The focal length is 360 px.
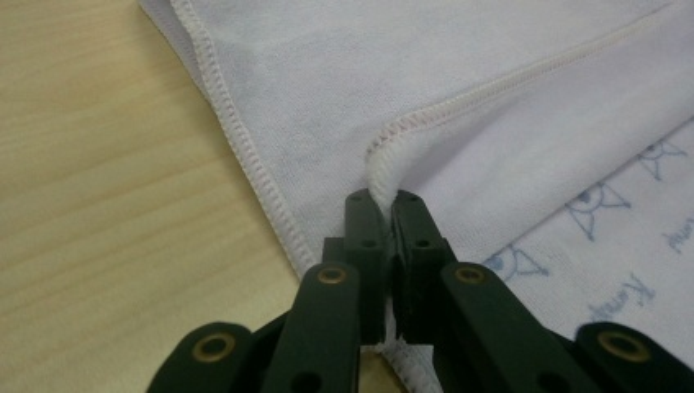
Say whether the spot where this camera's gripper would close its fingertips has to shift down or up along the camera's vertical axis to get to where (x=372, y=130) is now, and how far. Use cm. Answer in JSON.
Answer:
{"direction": "up", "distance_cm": 3.2}

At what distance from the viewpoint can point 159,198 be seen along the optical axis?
116 mm

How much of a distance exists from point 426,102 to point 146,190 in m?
0.111

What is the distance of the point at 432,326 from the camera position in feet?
0.252

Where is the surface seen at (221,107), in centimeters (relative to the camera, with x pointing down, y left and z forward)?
(-2.9, 4.1, 11.6)

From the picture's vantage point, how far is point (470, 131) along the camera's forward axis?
0.456 ft

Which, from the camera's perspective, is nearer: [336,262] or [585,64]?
[336,262]

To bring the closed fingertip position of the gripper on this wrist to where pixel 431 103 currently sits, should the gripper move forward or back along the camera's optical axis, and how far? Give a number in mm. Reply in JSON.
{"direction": "forward", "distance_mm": 31}

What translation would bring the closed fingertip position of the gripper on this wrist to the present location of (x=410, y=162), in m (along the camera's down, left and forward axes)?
(-0.018, -0.011, 0.002)

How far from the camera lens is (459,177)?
0.125 metres

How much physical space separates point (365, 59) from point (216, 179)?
0.270ft

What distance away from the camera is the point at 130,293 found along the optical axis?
0.100m

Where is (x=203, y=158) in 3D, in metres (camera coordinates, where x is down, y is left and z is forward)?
(-0.014, 0.051, 0.126)

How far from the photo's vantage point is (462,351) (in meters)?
0.063

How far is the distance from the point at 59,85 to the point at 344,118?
0.107 meters

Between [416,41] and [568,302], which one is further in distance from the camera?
[416,41]

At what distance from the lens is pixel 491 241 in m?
0.111

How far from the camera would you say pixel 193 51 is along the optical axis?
0.131 m

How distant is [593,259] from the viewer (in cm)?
12.2

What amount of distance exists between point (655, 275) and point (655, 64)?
0.475 ft

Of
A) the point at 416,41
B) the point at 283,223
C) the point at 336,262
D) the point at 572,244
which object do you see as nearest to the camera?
the point at 336,262

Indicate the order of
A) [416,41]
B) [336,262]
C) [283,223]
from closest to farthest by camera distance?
[336,262] → [283,223] → [416,41]

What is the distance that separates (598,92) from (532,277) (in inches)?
4.93

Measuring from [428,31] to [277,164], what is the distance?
0.383ft

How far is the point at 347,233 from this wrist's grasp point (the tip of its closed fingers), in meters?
0.032

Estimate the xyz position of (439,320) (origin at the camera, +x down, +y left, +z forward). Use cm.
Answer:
(2.5, -1.9, 7.3)

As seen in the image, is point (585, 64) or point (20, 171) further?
point (585, 64)
